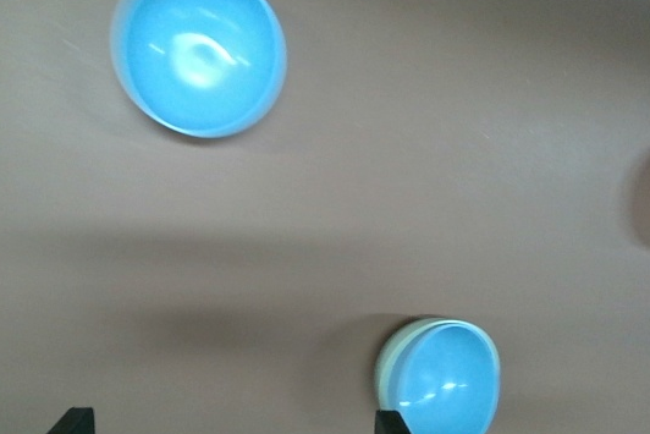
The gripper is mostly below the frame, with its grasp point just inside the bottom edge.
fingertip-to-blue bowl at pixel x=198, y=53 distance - 35.9 cm
